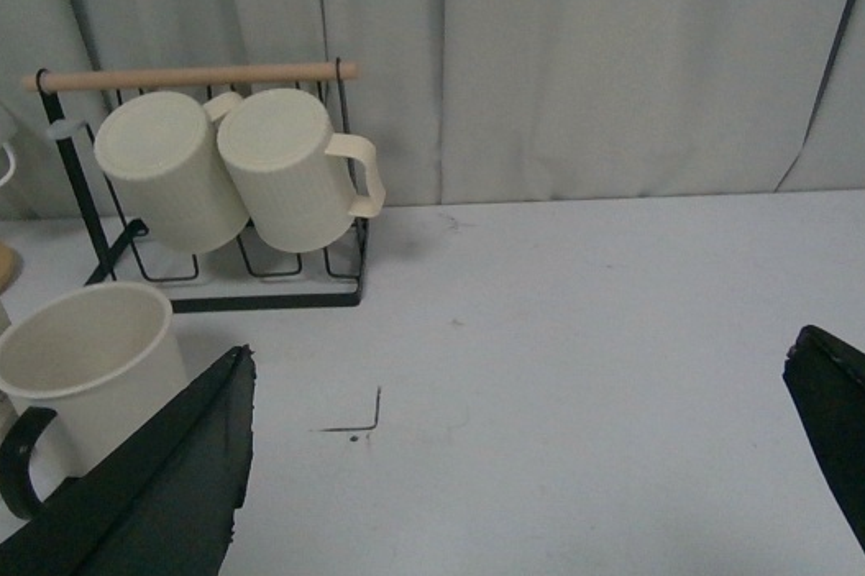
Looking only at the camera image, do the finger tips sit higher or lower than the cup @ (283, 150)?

lower

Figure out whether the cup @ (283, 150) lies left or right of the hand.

left

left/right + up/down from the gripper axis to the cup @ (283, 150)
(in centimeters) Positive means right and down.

(-11.2, 11.2)

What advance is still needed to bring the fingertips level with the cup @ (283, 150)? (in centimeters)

30.7

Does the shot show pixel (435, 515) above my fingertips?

no

